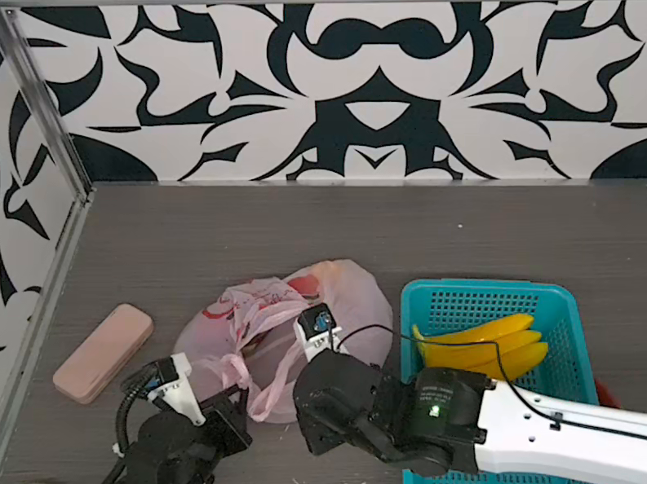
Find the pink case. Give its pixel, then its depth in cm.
(87, 371), 94.4 cm
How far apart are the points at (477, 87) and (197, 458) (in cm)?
80.8
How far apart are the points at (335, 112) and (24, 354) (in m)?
0.69
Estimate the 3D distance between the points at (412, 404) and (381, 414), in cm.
2.9
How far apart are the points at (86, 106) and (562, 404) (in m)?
1.00
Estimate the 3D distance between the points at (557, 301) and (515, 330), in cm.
7.8
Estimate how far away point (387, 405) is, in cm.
54.4
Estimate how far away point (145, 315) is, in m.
1.02
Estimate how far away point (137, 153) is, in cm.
124.0
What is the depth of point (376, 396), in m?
0.54
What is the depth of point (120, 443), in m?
0.61
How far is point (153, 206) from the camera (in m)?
1.28
